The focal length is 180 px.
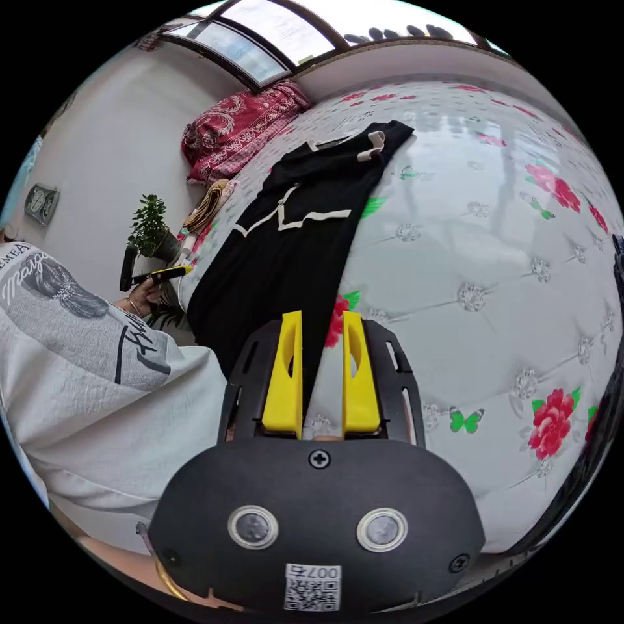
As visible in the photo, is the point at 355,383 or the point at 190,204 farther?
the point at 190,204

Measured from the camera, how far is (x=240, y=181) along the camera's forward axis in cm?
70.3

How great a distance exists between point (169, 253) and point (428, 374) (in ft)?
3.917

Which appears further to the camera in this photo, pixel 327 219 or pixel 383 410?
pixel 327 219

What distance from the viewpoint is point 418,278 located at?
5.98 inches

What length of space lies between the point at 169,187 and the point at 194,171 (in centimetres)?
29.1

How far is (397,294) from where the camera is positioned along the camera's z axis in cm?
15.9

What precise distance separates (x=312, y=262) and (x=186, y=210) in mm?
1483

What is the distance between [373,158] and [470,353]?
0.324 m

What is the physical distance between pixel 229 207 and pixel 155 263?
2.815 feet

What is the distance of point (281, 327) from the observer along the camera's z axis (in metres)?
0.102

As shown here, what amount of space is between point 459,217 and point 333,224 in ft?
0.537

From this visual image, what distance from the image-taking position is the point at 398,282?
0.162 m

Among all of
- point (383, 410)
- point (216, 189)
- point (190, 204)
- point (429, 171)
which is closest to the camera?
point (383, 410)

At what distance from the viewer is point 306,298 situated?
0.220 metres

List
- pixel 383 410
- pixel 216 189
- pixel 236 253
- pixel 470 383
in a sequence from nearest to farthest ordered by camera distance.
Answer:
pixel 383 410 < pixel 470 383 < pixel 236 253 < pixel 216 189

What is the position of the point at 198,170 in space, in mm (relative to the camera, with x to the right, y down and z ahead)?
(-684, -914, 789)

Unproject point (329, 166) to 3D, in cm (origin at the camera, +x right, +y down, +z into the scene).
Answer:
(4.1, -30.4, 29.2)

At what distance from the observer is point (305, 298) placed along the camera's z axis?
222 millimetres

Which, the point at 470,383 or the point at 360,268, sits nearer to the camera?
the point at 470,383

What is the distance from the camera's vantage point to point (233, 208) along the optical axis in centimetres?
57.7

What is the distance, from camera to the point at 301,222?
282 millimetres

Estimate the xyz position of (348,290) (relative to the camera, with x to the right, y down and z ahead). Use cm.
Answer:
(4.2, -3.0, 19.1)
